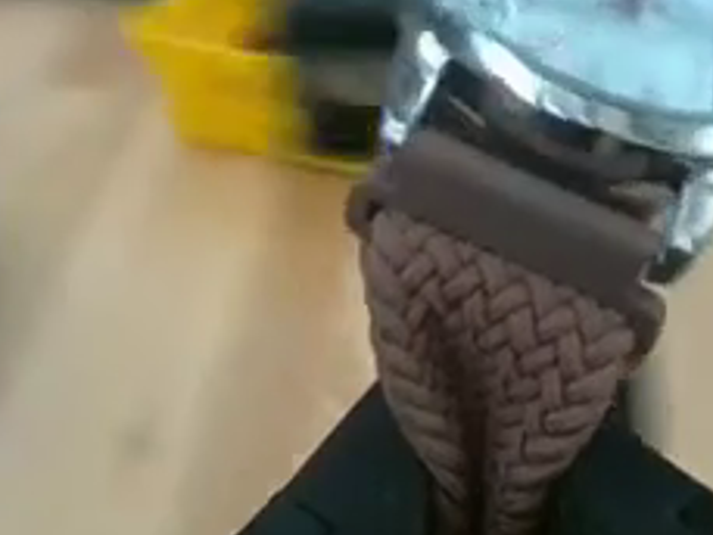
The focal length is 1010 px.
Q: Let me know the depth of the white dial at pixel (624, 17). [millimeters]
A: 77 millimeters
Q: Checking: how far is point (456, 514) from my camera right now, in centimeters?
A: 8.2 centimeters
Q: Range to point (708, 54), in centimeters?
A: 7.6 centimeters
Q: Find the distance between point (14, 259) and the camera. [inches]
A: 15.6 inches
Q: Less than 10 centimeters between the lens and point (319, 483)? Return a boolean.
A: true
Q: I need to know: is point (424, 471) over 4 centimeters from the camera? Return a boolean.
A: true
